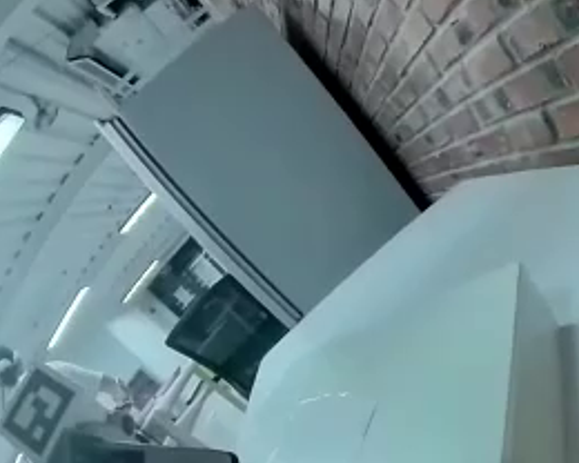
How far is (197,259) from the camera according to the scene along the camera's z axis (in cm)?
544.6

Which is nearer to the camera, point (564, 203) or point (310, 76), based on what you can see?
point (564, 203)

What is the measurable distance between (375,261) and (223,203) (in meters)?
0.533

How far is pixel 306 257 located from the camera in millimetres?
1046

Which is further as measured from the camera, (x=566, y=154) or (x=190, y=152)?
(x=190, y=152)

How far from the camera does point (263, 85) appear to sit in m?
1.034

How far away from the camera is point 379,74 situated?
794 millimetres

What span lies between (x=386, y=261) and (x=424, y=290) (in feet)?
0.750

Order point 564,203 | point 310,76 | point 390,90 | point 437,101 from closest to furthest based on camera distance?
1. point 564,203
2. point 437,101
3. point 390,90
4. point 310,76

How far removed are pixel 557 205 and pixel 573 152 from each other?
0.128 meters

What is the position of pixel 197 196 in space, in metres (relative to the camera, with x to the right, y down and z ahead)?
(-0.260, -0.099, 1.057)

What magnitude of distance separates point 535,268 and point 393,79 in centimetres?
62.9

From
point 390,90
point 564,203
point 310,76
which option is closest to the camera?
point 564,203

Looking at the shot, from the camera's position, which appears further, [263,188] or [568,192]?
[263,188]

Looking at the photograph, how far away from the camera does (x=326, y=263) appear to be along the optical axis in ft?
3.426

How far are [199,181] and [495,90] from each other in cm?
81.3

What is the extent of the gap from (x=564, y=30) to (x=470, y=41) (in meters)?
0.169

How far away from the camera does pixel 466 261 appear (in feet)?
1.183

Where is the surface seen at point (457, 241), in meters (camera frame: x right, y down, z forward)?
(0.224, 0.006, 0.432)

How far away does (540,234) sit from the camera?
27.6 cm

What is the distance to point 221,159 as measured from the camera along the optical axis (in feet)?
3.438

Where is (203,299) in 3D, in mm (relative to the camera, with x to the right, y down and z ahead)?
(-429, 315, 1775)

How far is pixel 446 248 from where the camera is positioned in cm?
44.1
